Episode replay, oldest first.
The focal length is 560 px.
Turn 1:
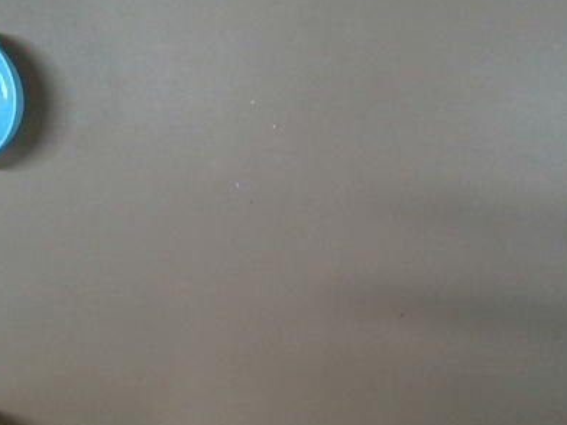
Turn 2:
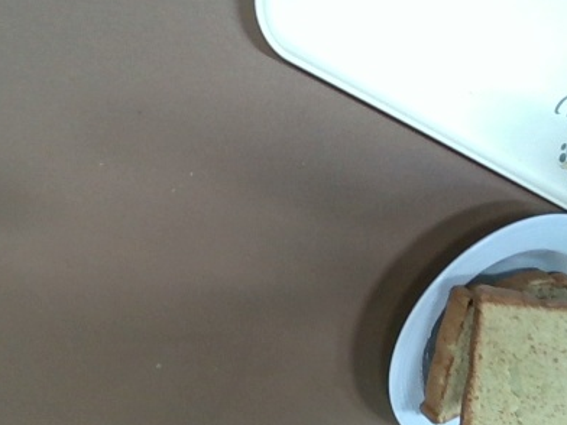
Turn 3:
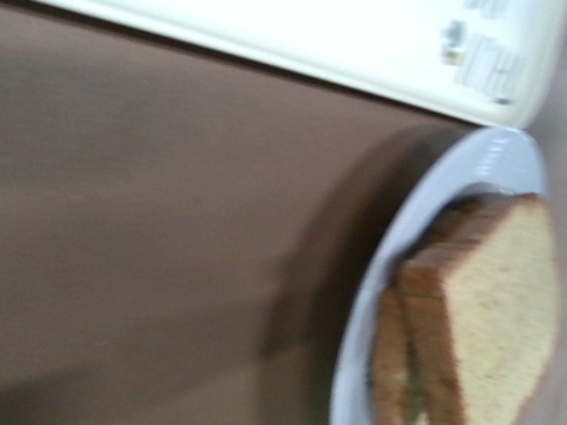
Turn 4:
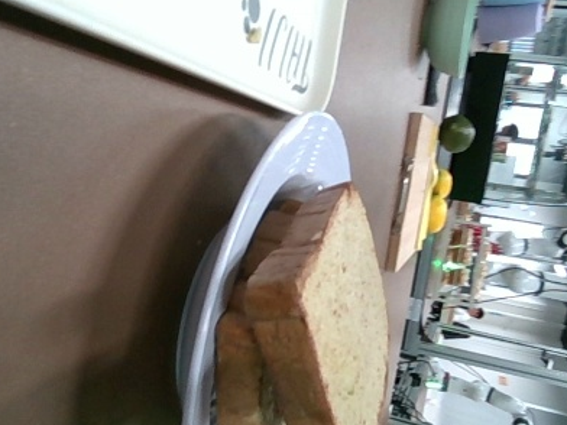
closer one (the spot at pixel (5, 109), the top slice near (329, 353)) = spot at pixel (5, 109)
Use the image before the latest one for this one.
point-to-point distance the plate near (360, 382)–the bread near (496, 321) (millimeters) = 71
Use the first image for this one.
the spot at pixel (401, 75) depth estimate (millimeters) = 573
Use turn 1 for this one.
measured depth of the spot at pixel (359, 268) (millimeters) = 602
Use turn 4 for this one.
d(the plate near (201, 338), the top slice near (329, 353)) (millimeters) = 48
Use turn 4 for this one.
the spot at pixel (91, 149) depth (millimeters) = 170
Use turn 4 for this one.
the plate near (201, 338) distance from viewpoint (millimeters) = 186
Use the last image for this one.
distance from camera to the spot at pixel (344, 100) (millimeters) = 446
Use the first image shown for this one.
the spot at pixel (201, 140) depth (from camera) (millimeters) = 587
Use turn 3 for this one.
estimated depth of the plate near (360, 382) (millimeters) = 266
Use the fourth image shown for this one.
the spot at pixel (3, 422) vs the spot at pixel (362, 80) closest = spot at pixel (3, 422)
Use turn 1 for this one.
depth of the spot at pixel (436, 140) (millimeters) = 581
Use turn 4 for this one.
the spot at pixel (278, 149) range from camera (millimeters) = 220
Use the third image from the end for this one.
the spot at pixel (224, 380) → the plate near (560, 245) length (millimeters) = 268
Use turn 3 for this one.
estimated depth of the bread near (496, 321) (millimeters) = 263
